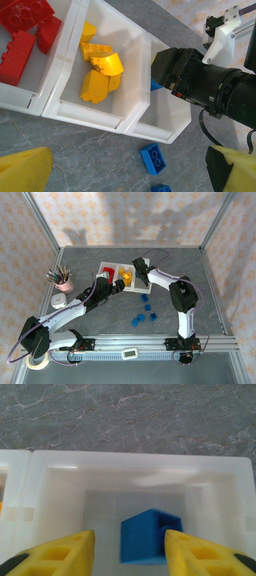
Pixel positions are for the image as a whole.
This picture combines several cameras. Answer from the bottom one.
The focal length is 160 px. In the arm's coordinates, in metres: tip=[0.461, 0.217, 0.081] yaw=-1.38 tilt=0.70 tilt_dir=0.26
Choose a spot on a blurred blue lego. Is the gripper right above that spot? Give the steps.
Blurred blue lego: pixel (144, 540)
Where the gripper would land: (132, 532)
Offset right in the image ≈ 0.008 m
Offset up in the image ≈ -0.004 m
Image right, in the arm's axes = (cos(yaw), sin(yaw)) = (cos(-1.38), sin(-1.38)) = (0.190, -0.982)
Image up, in the arm's axes = (-sin(yaw), cos(yaw)) = (0.982, 0.190)
Move = offset right × image right + offset up × image up = 0.008 × (0.190, -0.982) + (-0.004) × (0.982, 0.190) = (-0.002, -0.009) m
Goal = tip + move = (0.461, 0.217) + (-0.002, -0.009) = (0.459, 0.208) m
Length of the move = √((-0.002)² + (-0.009)²) = 0.009 m
Lined up (within 0.02 m)? 0.009 < 0.02, so yes
